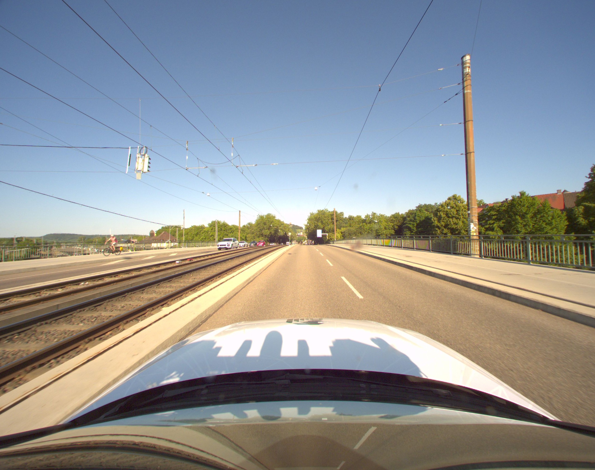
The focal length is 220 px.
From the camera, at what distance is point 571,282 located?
5.69 m

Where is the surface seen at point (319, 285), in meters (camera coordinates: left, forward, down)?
(-0.54, 6.81, 1.56)

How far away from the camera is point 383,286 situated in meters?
6.55

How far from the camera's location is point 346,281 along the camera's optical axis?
24.0ft

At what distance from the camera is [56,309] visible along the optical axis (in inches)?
189

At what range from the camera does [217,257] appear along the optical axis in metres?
15.9

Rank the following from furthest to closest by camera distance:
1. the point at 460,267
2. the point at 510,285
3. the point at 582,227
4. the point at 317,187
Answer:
the point at 582,227 → the point at 317,187 → the point at 460,267 → the point at 510,285

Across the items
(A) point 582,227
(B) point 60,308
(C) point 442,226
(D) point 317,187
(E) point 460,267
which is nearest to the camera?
(B) point 60,308

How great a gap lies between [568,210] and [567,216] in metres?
9.98

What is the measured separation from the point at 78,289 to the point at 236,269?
5.04 meters

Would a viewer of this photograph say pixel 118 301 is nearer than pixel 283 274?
Yes

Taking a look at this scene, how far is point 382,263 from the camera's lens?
11676mm

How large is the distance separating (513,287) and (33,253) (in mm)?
27713

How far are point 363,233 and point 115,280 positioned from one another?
72.9 m

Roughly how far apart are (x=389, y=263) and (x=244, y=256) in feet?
33.5

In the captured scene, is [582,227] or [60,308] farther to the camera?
[582,227]

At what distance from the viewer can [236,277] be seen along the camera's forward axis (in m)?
7.41

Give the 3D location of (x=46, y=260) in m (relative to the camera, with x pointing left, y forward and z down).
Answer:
(19.16, 16.70, 1.96)

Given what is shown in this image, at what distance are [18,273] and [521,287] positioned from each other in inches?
866

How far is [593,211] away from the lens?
109 ft

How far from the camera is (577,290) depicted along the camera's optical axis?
5037 mm

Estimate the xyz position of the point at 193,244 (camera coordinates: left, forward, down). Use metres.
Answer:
(19.79, 40.57, 1.96)
